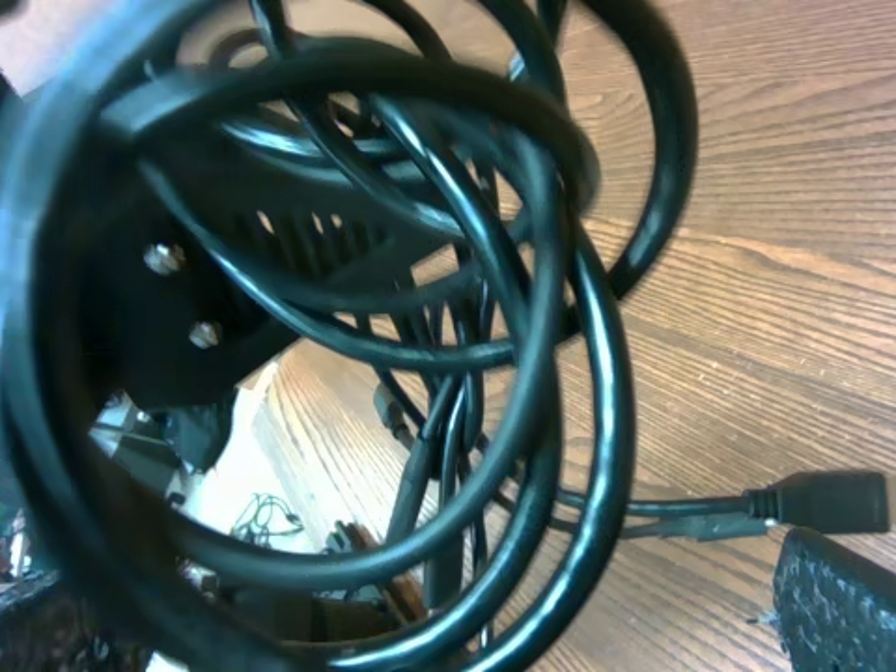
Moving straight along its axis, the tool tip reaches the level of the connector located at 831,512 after 0.156 m.
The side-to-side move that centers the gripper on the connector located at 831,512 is 0.165 m right.
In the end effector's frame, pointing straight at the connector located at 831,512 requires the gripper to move down.
